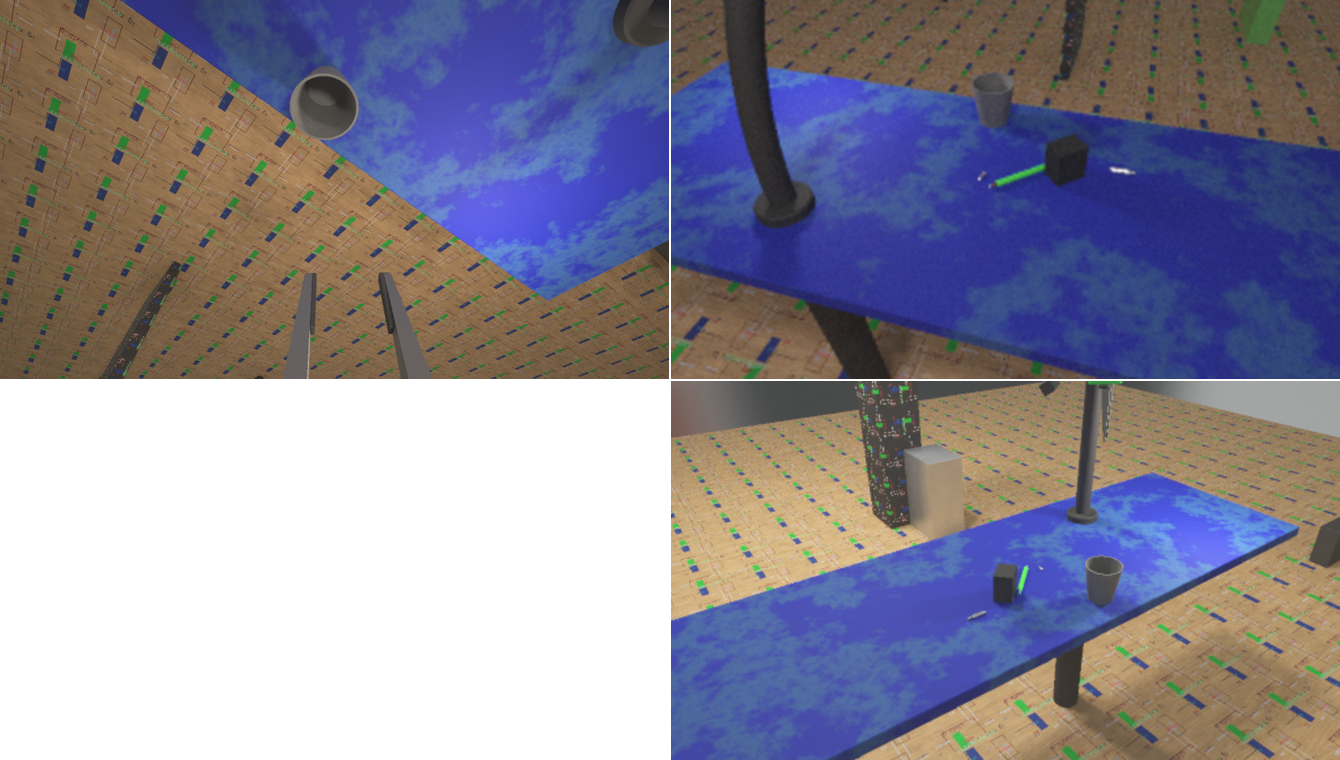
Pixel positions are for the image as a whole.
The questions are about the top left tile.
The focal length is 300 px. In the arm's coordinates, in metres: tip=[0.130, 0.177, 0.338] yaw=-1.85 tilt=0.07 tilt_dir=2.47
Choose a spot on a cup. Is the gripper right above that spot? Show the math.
Cup: pixel (324, 104)
Where the gripper would land: (339, 77)
Gap right in the image ≈ -0.020 m
Gap up in the image ≈ -0.051 m
Image right, in the arm's axes = (cos(yaw), sin(yaw)) = (cos(-1.85), sin(-1.85)) = (-0.276, -0.961)
Image up, in the arm's axes = (-sin(yaw), cos(yaw)) = (0.961, -0.276)
Move = gap right * image right + gap up * image up = -0.020 * (-0.276, -0.961) + (-0.051) * (0.961, -0.276) = (-0.043, 0.033) m
Target = tip + move = (0.130, 0.177) + (-0.043, 0.033) = (0.087, 0.210) m
Length of the move = sqrt((-0.043)^2 + 0.033^2) = 0.054 m
Lined up (within 0.02 m)? 0.054 >= 0.02, so no
